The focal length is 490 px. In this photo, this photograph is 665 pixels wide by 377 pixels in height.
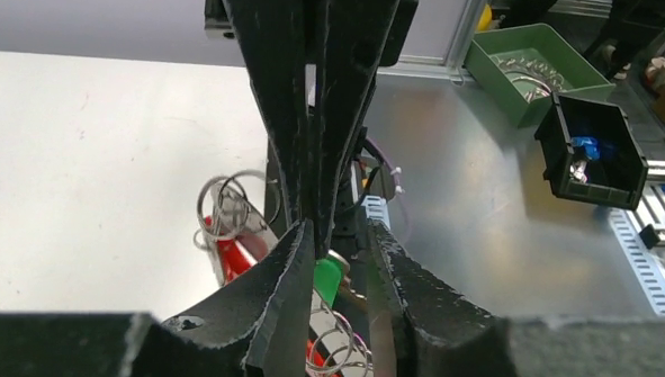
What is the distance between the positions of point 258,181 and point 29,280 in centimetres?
28.5

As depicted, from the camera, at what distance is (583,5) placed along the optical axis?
243.0 centimetres

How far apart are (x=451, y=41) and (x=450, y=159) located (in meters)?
0.250

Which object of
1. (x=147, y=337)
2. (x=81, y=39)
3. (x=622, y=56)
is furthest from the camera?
(x=622, y=56)

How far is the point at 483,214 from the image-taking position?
0.687 meters

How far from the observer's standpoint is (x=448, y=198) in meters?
0.696

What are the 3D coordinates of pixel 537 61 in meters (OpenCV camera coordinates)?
(0.395, -0.245, 0.916)

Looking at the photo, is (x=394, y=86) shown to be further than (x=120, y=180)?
Yes

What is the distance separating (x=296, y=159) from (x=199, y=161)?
55.3 centimetres

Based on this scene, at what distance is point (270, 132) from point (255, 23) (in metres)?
0.035

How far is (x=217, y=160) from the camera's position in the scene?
684 millimetres

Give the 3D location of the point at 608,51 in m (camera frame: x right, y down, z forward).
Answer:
(1.219, -0.606, 2.083)

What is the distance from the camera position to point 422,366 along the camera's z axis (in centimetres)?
4.5

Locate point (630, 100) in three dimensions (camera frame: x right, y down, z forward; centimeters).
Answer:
(153.0, -45.0, 242.2)

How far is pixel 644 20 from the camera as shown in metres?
1.735

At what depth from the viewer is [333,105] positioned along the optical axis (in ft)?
0.479

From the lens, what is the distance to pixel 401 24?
16.9 centimetres

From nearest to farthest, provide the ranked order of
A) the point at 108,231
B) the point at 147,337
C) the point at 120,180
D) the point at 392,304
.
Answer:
the point at 147,337, the point at 392,304, the point at 108,231, the point at 120,180

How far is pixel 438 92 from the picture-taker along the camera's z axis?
33.26 inches

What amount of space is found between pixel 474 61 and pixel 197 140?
1.651 ft

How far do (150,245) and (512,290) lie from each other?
1.474ft

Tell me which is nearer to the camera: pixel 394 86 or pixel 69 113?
pixel 69 113

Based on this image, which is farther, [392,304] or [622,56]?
[622,56]
